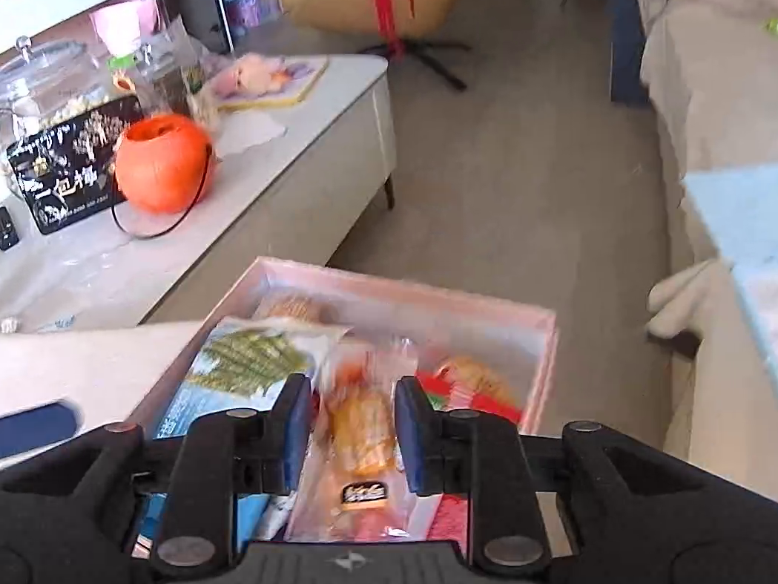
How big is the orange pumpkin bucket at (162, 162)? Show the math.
Actual size: about 15.2 cm
Opposite edges: (149, 215), (176, 113)
Apparent size = sqrt((176 - 149)^2 + (215 - 113)^2) = 106 px
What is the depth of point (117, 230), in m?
0.788
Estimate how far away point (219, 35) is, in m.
2.827
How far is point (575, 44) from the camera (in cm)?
223.2
